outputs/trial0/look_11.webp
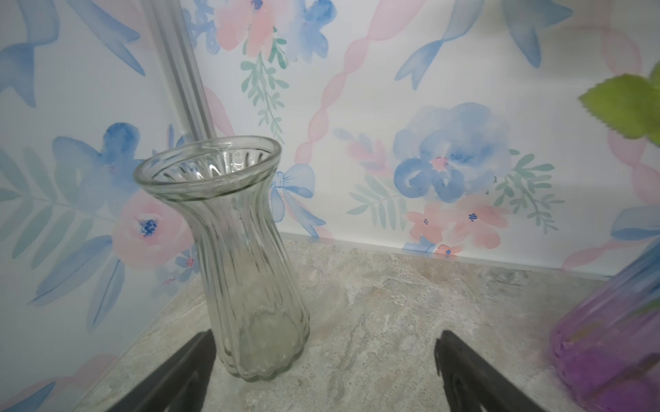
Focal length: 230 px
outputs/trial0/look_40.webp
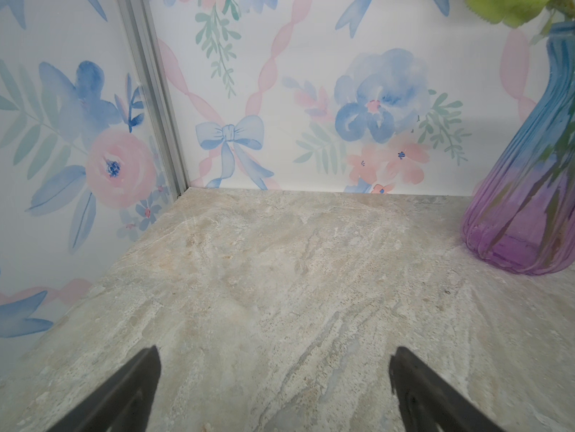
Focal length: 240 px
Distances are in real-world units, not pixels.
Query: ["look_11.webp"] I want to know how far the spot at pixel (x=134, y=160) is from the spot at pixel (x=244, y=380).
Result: 304 mm
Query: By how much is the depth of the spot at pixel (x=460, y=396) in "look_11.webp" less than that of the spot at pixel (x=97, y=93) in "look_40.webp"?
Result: 260 mm
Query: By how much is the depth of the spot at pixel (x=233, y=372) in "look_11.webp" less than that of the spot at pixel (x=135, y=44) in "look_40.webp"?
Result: 147 mm
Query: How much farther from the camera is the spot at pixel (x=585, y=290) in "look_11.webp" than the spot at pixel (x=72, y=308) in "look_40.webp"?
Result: 54 mm
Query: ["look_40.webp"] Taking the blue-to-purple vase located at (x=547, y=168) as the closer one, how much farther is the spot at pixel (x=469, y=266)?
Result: 52 mm
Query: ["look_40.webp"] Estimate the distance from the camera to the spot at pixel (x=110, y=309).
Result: 255 mm
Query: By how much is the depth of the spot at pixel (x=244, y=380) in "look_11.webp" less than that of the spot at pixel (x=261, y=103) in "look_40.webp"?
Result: 201 mm
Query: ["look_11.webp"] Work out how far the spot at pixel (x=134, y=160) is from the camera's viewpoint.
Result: 322 mm
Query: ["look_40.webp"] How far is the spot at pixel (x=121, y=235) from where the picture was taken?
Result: 391 mm
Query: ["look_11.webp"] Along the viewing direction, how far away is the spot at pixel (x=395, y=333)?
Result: 278 mm
